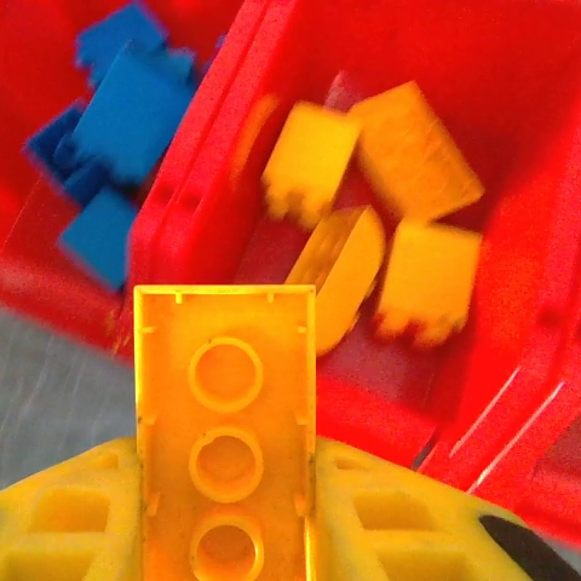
Which of the long orange plastic brick located at x=224, y=366 or the small square yellow brick located at x=305, y=170 would a ball rolled straight from the camera at constant speed take longer to hit, if aimed at each in turn?
the small square yellow brick
Suppose a sound pulse were emitted from the camera. Which would it hit later, the long orange plastic brick located at x=224, y=366 or the small square yellow brick located at x=305, y=170?
the small square yellow brick
